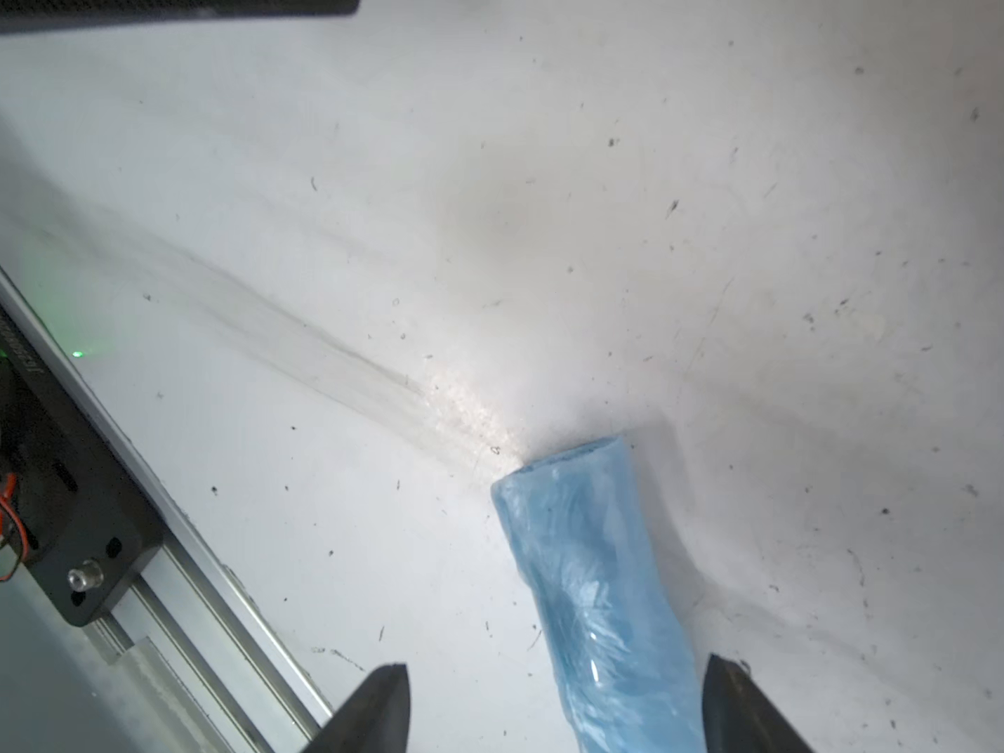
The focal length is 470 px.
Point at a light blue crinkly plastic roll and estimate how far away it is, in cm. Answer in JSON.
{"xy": [568, 504], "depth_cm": 11.6}
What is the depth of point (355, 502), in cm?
16.9
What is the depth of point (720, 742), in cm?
8.8
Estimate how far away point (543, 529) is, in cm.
11.8
